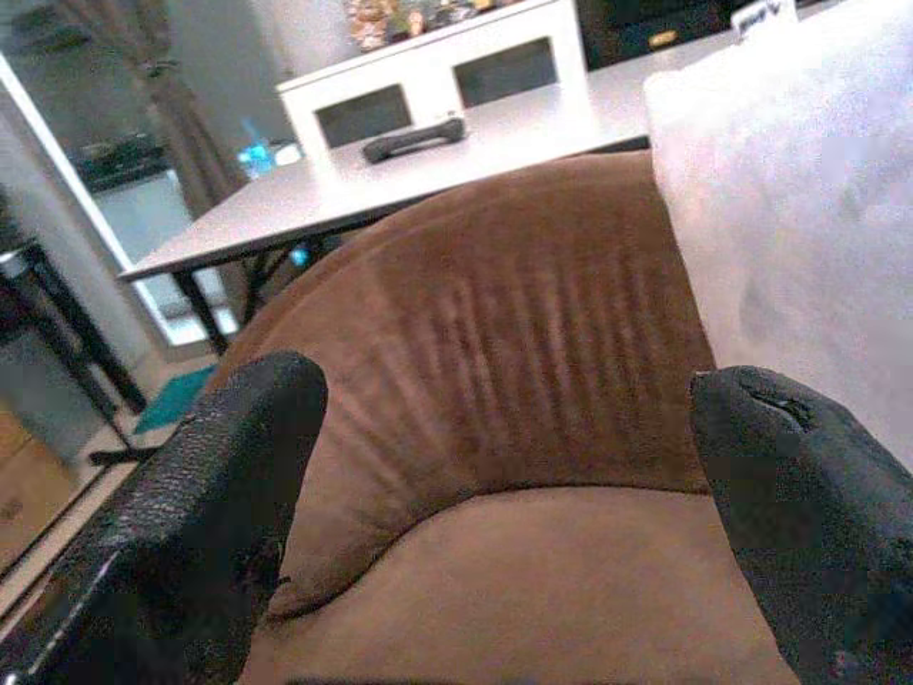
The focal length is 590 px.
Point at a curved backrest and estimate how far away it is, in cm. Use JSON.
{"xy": [505, 336], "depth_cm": 68.7}
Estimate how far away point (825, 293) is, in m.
0.27
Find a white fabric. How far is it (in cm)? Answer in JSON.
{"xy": [781, 136], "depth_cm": 26.9}
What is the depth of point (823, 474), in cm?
6.8
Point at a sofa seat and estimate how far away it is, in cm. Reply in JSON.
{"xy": [547, 584], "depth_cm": 61.0}
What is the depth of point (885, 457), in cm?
6.8
